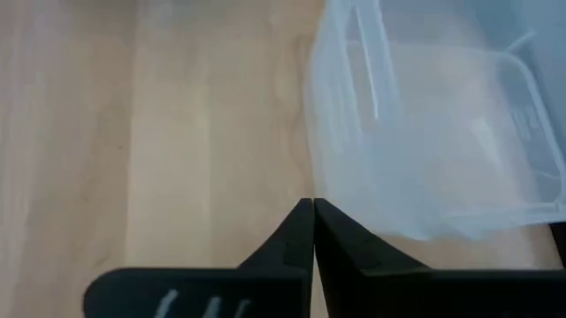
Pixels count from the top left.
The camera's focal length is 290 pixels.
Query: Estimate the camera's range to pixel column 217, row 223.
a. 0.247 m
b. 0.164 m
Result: b
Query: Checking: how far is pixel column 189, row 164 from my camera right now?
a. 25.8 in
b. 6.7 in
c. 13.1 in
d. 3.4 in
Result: b
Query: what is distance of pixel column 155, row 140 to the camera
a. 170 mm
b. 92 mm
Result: a
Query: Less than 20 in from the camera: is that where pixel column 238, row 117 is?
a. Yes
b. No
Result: a
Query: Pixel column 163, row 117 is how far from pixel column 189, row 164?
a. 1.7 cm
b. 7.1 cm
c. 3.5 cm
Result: c
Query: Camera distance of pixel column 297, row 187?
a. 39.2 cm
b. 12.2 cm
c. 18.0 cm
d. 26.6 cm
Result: c
